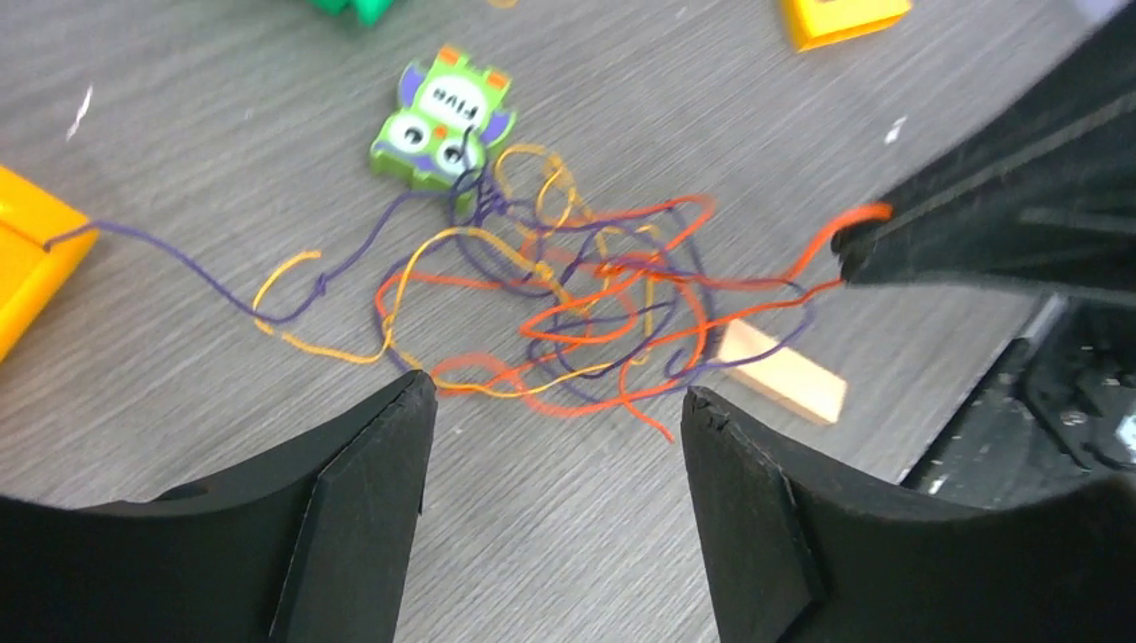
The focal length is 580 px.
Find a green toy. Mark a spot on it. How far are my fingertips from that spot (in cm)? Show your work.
Where the fingertips would meet: at (555, 394), depth ≈ 14.9 cm
Green toy: at (452, 97), depth ≈ 26.9 cm
Ahead = object depth - fingertip depth = 26.9 - 14.9 = 12.0 cm
Right of the fingertips ≈ -5.1 cm
Down from the fingertips ≈ -12.4 cm
Straight-line distance = √(ahead² + right² + down²) = √(12.0² + (-5.1)² + (-12.4)²) = 18.0 cm
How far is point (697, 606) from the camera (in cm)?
26.7
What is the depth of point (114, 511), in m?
0.049
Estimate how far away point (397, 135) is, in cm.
25.6
